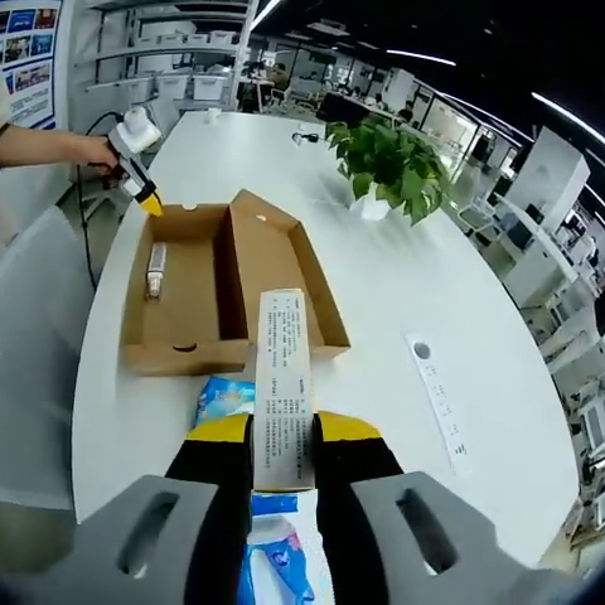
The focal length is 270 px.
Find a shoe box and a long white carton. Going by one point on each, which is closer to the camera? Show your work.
Shoe box: pixel (221, 284), depth ≈ 45.9 cm
Long white carton: pixel (282, 386), depth ≈ 12.1 cm
Compare the depths: 12.1 < 45.9
Closer to the camera: long white carton
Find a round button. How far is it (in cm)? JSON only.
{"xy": [421, 351], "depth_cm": 46.1}
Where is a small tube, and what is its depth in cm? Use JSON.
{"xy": [153, 267], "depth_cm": 41.2}
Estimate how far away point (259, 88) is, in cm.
393.6
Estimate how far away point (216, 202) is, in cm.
62.9
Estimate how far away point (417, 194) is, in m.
0.563
